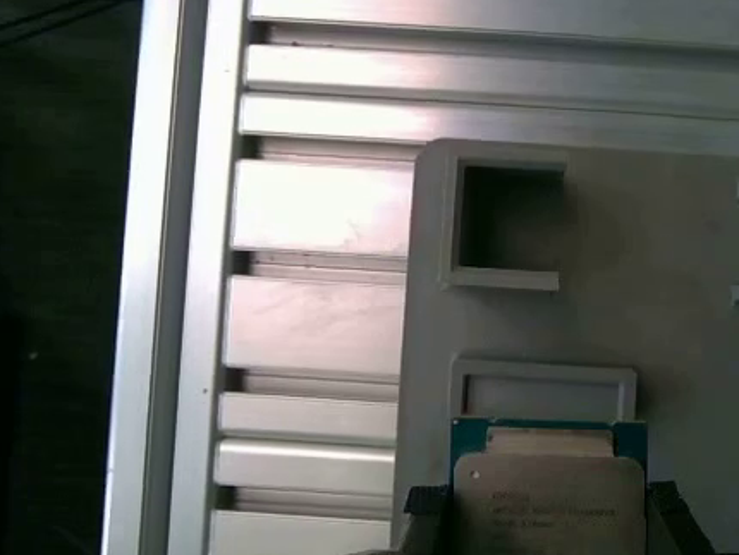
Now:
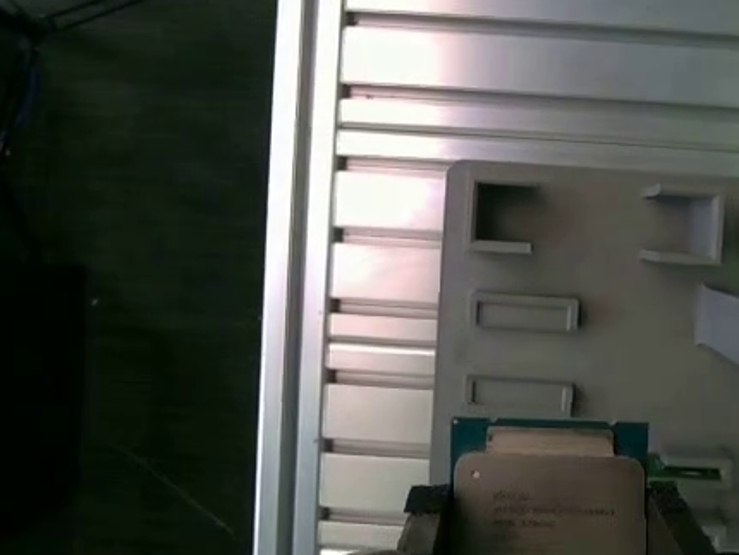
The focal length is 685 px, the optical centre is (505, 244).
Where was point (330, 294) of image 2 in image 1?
[225, 360]
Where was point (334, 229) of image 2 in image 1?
[233, 252]
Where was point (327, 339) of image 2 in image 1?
[217, 433]
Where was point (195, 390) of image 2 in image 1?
hidden
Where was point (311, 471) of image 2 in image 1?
out of view
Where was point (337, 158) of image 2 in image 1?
[240, 140]
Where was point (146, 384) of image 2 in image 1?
[89, 451]
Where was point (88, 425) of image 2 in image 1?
[18, 500]
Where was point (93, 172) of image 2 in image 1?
[39, 208]
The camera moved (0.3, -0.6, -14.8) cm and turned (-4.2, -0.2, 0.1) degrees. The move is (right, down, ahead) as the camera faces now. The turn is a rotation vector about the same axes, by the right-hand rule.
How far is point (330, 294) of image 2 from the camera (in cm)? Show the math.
Same point in image 1: (225, 360)
Lens distortion: small
Without the rotation = (225, 360) rotated by (4.2, 0.2, -0.1) degrees = (231, 309)
Disparity in x = 231 − 330 = -99 px
Pixels from centre = 231 − 505 = -274 px
Depth = (focal length × move right − pixels from centre × move ahead) / disparity = (685 × 0.3 − (-274) × (-14.8)) / (-99) = (205.5 − 4055.2) / (-99) = -3849.7 / (-99) = 38.9 cm
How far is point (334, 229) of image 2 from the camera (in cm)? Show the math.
Same point in image 1: (233, 252)
Lens distortion: small
Without the rotation = (233, 252) rotated by (4.2, 0.2, -0.1) degrees = (235, 202)
Disparity in x = 235 − 334 = -99 px
Pixels from centre = 235 − 505 = -270 px
Depth = (focal length × move right − pixels from centre × move ahead) / disparity = (685 × 0.3 − (-270) × (-14.8)) / (-99) = (205.5 − 3996) / (-99) = -3790.5 / (-99) = 38.3 cm
